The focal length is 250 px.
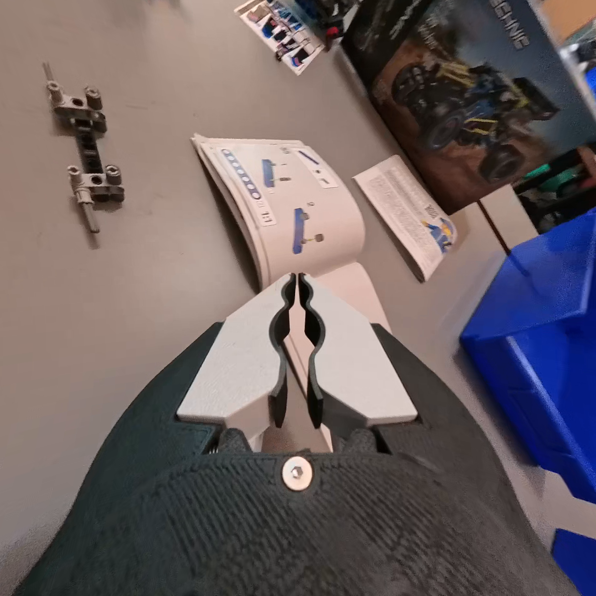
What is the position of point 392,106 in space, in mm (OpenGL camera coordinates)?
(116, 233, -307)

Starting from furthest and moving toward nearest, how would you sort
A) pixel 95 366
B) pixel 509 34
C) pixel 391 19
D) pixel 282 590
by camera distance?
pixel 391 19
pixel 509 34
pixel 95 366
pixel 282 590

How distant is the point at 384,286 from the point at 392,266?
2.9 centimetres

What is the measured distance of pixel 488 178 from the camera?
0.938 feet

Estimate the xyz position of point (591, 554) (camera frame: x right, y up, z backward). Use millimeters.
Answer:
(338, -296, -291)

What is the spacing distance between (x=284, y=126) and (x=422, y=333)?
24.2cm

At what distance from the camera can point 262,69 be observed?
0.242 m

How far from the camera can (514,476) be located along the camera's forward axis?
10.65 inches

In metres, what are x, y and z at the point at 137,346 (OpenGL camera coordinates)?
(-0.088, -0.027, -0.139)

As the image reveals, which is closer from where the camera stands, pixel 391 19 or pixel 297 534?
pixel 297 534

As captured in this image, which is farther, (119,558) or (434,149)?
(434,149)

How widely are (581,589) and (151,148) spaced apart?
0.587m

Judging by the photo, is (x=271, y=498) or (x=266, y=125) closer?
(x=271, y=498)

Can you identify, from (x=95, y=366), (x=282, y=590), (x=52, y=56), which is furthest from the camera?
(x=52, y=56)

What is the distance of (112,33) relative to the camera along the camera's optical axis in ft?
0.584

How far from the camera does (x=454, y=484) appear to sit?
5.2cm

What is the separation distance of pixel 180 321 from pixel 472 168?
0.346 meters

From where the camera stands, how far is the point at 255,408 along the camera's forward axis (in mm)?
67

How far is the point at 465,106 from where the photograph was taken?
266 millimetres

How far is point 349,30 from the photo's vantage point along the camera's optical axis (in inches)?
11.84

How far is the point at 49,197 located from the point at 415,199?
32.8 centimetres

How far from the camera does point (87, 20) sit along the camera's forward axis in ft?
0.562

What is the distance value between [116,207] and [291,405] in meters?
0.166
